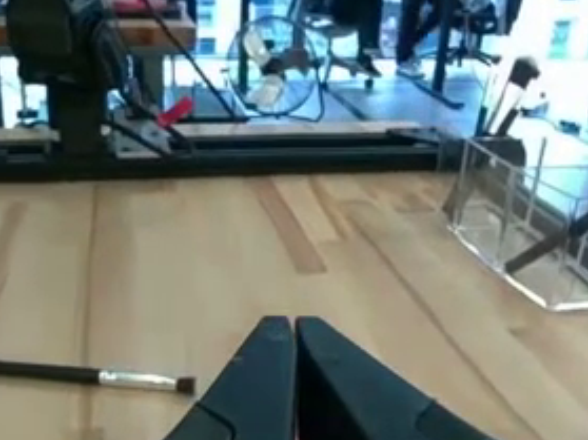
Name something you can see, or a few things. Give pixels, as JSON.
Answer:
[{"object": "clear cups", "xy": [527, 207]}]

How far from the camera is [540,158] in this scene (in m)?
0.56

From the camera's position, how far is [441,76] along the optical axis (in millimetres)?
4565

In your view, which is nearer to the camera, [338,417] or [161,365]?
[338,417]

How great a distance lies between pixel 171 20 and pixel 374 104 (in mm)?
2396

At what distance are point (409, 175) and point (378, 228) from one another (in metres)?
0.14

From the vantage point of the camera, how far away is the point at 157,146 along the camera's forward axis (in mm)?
648

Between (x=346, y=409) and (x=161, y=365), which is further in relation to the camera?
(x=161, y=365)

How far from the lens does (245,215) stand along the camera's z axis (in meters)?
0.57

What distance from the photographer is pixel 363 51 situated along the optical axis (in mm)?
4120

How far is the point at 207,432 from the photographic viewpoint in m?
0.07

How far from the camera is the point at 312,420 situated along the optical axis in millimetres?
89

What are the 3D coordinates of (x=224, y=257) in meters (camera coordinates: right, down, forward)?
(-0.051, 0.027, 0.494)

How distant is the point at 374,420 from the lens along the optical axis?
0.236 feet

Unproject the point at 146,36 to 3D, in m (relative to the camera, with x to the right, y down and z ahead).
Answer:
(-0.341, -0.422, 1.567)

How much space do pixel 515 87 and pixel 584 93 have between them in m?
4.00

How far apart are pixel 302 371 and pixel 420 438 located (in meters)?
0.02

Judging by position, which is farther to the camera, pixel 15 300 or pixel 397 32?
pixel 397 32
